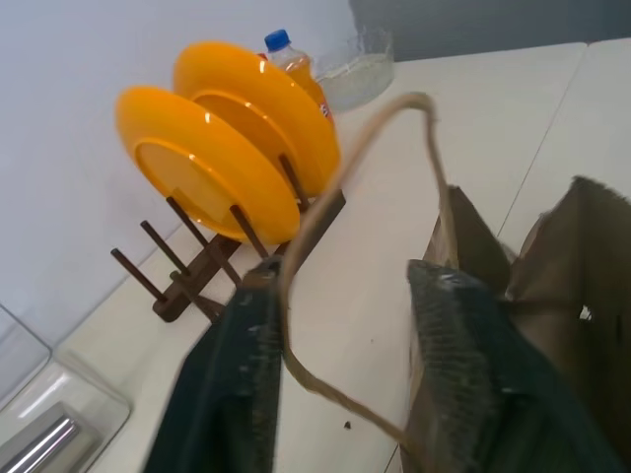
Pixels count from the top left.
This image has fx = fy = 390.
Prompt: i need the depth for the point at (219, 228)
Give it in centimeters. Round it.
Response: 40

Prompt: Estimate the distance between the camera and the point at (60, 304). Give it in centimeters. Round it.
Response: 45

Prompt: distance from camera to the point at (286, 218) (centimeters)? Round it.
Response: 34

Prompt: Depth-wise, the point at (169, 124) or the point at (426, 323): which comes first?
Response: point at (426, 323)

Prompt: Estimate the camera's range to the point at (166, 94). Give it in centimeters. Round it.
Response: 28

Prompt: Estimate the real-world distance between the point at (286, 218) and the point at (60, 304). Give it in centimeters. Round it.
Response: 31

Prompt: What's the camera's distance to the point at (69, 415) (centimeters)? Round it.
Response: 33

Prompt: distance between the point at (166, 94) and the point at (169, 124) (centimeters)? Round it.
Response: 2

